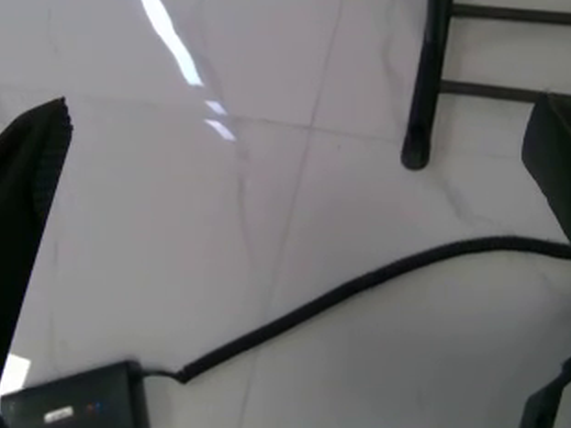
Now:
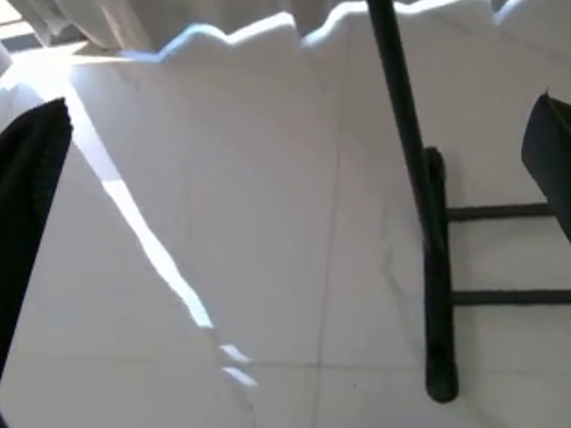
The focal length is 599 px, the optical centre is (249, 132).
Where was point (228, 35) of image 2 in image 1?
out of view
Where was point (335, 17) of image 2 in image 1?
out of view
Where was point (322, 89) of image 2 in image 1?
out of view
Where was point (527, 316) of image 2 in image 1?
[502, 110]
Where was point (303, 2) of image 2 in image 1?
out of view
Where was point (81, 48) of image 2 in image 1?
out of view
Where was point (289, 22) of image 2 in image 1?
out of view
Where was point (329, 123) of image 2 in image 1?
out of view
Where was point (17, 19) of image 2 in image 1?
out of view
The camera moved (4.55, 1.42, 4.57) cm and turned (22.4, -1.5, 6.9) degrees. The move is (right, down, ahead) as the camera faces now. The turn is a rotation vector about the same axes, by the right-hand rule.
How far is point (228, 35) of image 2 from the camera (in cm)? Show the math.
Same point in image 1: out of view, so can't triangulate
Estimated depth: about 144.6 cm
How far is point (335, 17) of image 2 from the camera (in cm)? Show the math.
Same point in image 1: out of view, so can't triangulate
Estimated depth: about 135.5 cm
